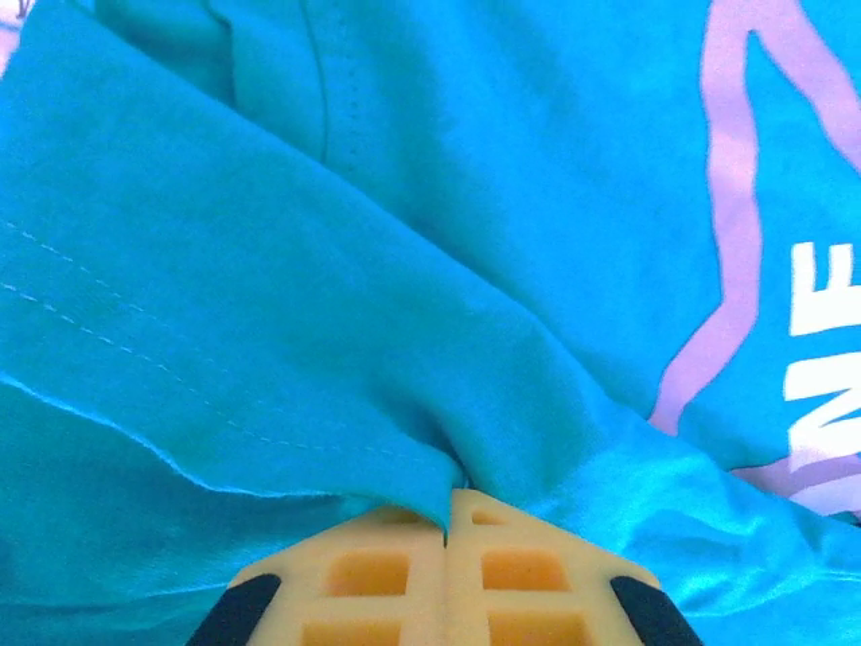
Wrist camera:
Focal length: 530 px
The horizontal and vertical correction to target the teal cloth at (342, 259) is 18 millimeters left and 42 millimeters up.
The axial distance from the jaws to the teal cloth is 18 millimeters.
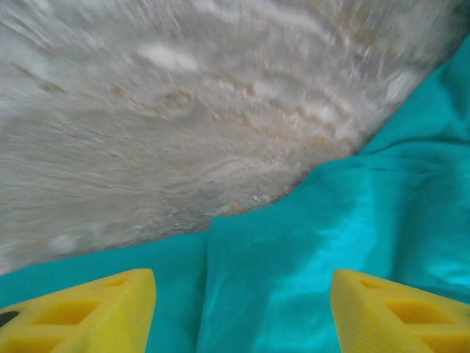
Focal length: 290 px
The horizontal and vertical correction to target the teal cloth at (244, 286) is 1 millimeter right and 27 millimeters down.
The axial distance from the jaws to the teal cloth is 25 millimeters.
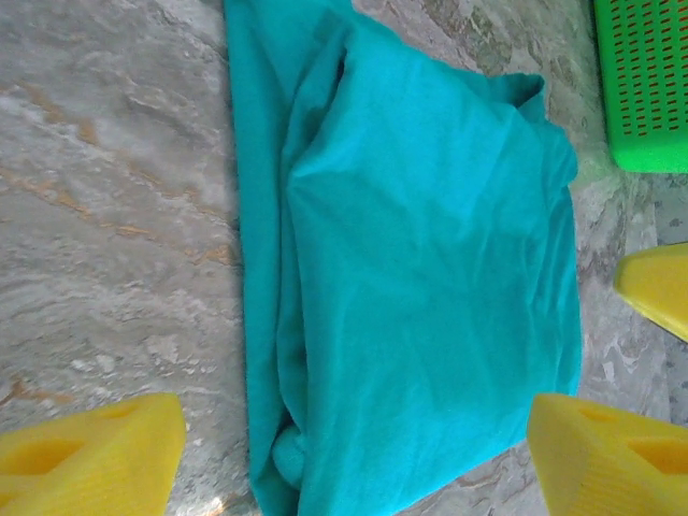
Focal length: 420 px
The axial distance from the jaws to the cloth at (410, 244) is 97 millimeters.
